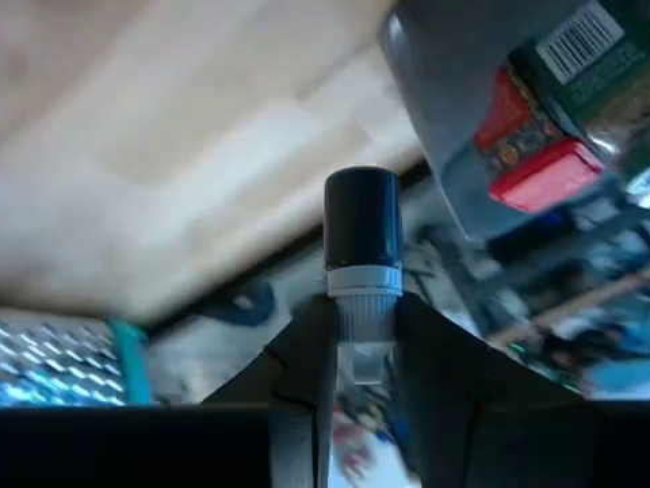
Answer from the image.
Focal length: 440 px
The distance between the camera and the small black-capped bottle at pixel (360, 244) comes out to 9.9 cm.
The spot at (260, 309) appears at a camera distance of 43.3 cm.
The spot at (236, 157) has a depth from the camera of 25.8 cm.
The straight-line distance between the small black-capped bottle at pixel (360, 244) and the spot at (260, 309) is 34.8 cm.
Weighing the spot at (471, 95) against the spot at (310, 46) for camera distance, the nearer is the spot at (471, 95).
The spot at (209, 198) appears at a camera distance of 28.3 cm.
The spot at (359, 100) sits 25.0 cm from the camera.
